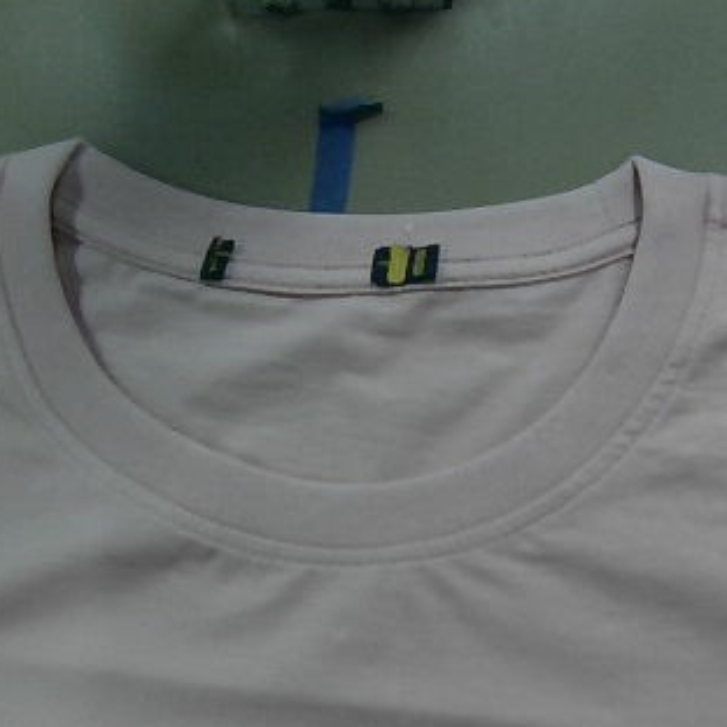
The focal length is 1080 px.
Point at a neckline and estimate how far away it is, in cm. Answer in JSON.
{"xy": [644, 210], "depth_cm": 27.2}
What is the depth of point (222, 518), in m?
0.26
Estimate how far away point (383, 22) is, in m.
0.30
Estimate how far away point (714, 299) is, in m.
0.26
